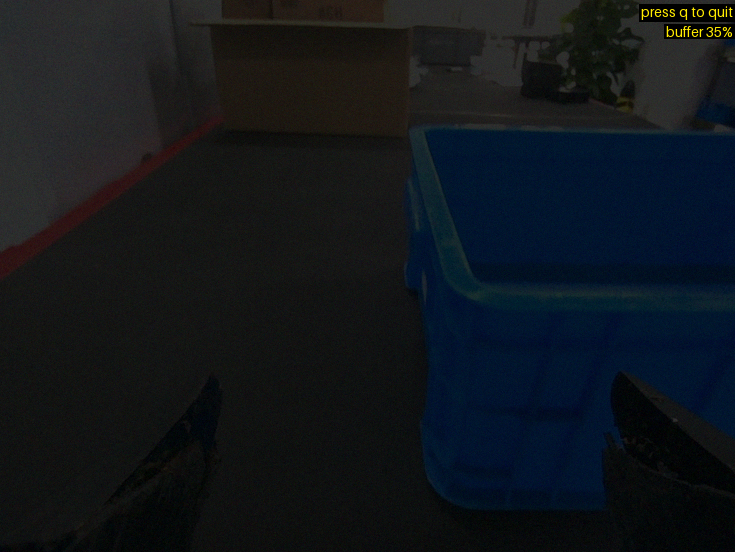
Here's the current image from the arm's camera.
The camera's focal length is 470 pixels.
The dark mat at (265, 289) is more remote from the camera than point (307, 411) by 15.5 centimeters.
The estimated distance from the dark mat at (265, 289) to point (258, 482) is 25.2 centimeters.
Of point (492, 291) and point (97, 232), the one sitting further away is point (97, 232).
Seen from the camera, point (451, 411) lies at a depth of 27.4 centimeters.
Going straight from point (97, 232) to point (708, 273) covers 79.1 centimeters.
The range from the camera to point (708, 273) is 54.4 centimeters.
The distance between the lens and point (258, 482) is 31.5 centimeters.
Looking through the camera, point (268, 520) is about 29.3 centimeters away.
